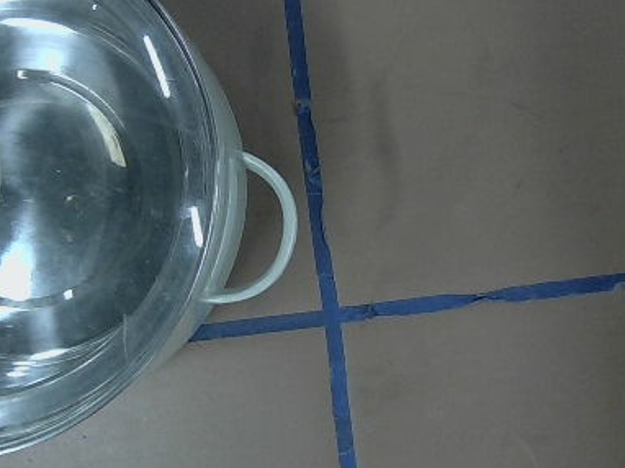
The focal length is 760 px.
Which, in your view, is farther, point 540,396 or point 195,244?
point 540,396

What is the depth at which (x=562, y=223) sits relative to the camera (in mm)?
473

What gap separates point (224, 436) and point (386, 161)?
0.197m

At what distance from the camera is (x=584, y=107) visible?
0.475 metres

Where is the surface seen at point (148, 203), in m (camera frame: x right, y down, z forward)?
(-0.085, -0.016, 0.389)

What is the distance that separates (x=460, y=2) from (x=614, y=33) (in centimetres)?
9.5

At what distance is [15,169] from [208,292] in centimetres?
12.8

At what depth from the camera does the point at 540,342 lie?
1.546ft

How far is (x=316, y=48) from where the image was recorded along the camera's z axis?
0.473 meters

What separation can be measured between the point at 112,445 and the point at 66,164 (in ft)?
0.599

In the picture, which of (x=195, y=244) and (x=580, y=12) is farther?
(x=580, y=12)

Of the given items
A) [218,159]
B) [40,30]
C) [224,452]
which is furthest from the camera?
[224,452]

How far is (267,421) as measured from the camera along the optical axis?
46.6cm

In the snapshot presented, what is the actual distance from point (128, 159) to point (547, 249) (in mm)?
256

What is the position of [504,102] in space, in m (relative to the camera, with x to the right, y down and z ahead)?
(0.117, -0.080, 0.474)

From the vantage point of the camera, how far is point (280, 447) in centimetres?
46.6

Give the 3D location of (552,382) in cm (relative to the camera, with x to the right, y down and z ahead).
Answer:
(14.6, 9.1, 47.1)

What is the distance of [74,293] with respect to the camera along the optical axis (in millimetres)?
390

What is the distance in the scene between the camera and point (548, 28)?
476mm

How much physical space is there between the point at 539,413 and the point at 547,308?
64 millimetres

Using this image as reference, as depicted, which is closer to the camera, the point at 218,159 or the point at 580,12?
the point at 218,159

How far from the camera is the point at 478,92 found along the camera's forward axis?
0.474 metres

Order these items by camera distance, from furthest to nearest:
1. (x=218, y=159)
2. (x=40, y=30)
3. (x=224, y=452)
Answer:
(x=224, y=452) > (x=40, y=30) > (x=218, y=159)
